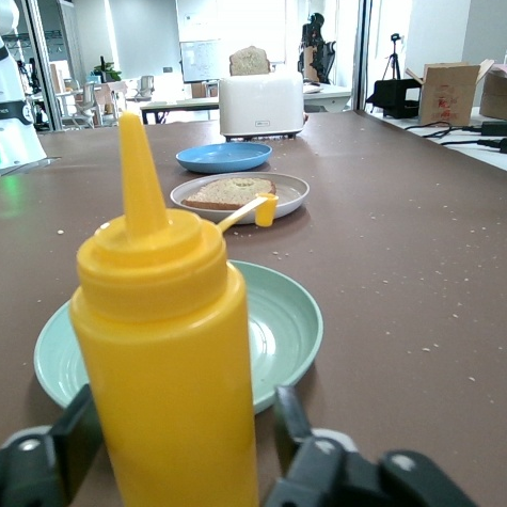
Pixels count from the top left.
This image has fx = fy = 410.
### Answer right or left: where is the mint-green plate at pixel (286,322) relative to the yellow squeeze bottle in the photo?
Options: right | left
right

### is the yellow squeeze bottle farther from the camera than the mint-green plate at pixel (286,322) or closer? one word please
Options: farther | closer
closer

